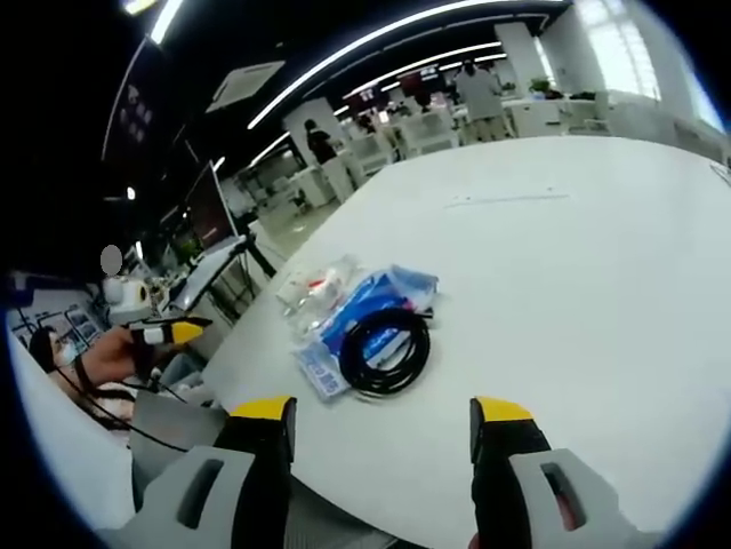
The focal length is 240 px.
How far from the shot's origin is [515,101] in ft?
6.739

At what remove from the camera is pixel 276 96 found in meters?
3.260

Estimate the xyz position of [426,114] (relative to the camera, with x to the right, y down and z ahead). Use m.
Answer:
(0.537, -1.858, 2.128)

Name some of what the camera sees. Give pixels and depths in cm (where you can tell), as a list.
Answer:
- cable (386,349)
- bottle (314,292): 38.6 cm
- packet (366,309): 32.9 cm

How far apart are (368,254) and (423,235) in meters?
0.122

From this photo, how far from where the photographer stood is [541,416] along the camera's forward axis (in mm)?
157

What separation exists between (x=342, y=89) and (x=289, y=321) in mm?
5500

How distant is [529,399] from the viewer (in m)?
0.176

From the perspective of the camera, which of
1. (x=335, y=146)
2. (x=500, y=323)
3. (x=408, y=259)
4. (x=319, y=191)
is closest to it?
(x=500, y=323)

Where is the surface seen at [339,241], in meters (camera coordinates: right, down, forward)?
(-0.100, -0.115, 0.630)

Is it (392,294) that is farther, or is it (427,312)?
(392,294)

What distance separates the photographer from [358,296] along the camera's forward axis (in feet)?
1.196

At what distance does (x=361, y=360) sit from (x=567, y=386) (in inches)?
9.14

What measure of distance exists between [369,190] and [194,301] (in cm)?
73.2

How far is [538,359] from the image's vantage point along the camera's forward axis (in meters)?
0.199

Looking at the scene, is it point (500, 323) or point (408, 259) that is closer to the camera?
point (500, 323)

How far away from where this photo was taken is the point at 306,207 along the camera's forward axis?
4.417m

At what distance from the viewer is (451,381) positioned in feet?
0.758
